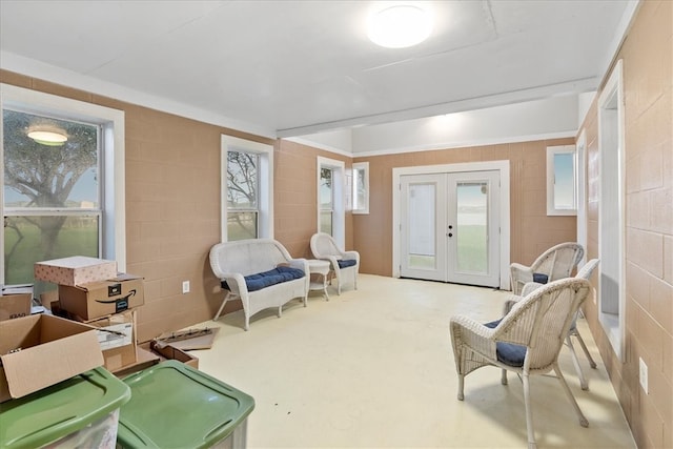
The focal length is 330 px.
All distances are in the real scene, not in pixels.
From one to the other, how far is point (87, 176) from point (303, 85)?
6.92ft

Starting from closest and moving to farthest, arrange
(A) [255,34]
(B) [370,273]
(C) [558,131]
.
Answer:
(A) [255,34] → (C) [558,131] → (B) [370,273]

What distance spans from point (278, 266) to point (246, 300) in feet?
3.64

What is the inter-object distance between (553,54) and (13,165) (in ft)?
13.6

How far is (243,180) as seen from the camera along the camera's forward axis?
14.9 feet

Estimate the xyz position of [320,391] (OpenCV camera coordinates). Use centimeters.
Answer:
(-11, 117, 234)

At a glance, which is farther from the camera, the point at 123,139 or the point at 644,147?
the point at 123,139

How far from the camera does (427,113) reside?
3668 mm

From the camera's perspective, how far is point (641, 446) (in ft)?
5.49

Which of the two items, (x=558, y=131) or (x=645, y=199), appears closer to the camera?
(x=645, y=199)

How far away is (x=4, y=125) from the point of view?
2531 mm

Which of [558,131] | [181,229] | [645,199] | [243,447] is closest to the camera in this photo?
[243,447]

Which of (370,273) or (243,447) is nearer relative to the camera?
(243,447)

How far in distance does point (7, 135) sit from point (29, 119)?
201 mm

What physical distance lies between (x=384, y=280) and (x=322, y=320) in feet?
8.02

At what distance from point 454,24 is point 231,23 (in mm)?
1357

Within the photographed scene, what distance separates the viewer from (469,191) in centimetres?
562

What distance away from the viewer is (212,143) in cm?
394

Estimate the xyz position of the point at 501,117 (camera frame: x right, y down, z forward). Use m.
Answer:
(2.59, -1.69, 5.27)

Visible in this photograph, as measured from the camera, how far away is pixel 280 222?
4938mm

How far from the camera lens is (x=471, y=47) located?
234 cm

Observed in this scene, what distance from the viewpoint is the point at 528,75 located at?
280 cm

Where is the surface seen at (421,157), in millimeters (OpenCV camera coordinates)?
(1522, -1210, 6008)
